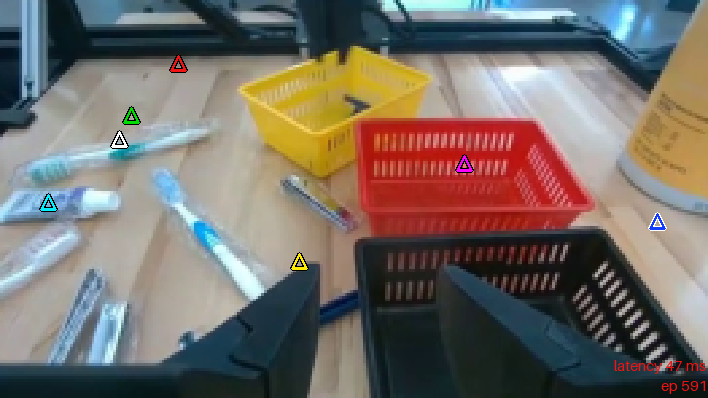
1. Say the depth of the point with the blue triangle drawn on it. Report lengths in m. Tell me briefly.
I'd say 0.355 m.
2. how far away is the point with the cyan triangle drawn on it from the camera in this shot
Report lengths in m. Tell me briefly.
Roughly 0.340 m.
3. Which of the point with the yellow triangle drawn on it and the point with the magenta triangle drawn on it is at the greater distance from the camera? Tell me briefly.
I'd go with the point with the magenta triangle drawn on it.
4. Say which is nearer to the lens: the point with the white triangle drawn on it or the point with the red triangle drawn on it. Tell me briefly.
It's the point with the white triangle drawn on it.
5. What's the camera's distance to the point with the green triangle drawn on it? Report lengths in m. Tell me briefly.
Depth: 0.469 m.
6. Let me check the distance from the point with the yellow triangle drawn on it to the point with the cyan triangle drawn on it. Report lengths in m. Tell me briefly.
roughly 0.210 m
